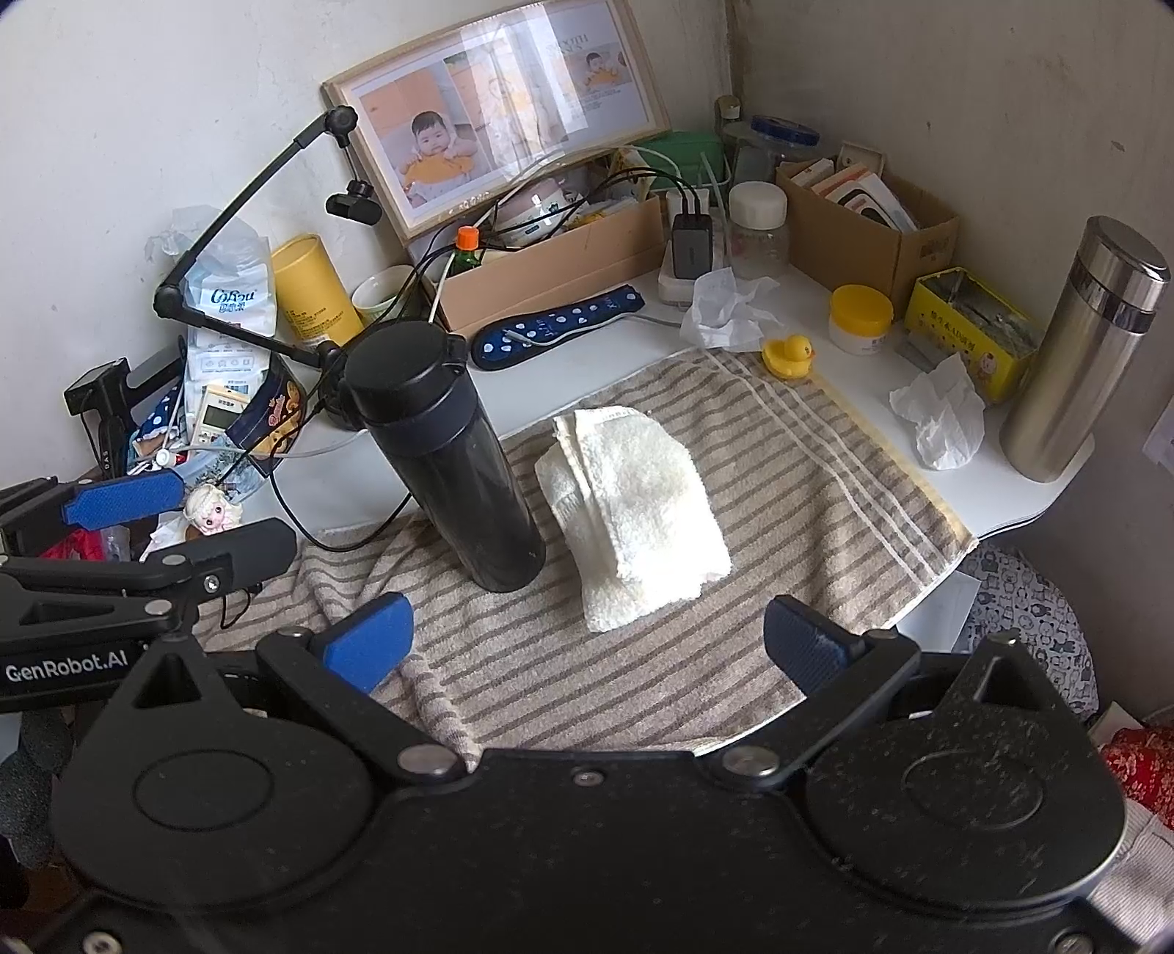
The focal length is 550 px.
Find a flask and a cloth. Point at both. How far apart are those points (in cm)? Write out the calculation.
Flask: at (447, 448), depth ≈ 27.8 cm
Cloth: at (635, 507), depth ≈ 37.5 cm
Difference in the image plane ≈ 11.1 cm
Depth difference = 37.5 − 27.8 = 9.7 cm
Total distance = √(difference in the image plane² + depth difference²) = √(11.1² + 9.7²) = 14.7 cm
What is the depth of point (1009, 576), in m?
0.491
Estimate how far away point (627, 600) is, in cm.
34.3
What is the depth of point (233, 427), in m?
0.470
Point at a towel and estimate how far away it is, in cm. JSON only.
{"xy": [808, 485], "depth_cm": 41.5}
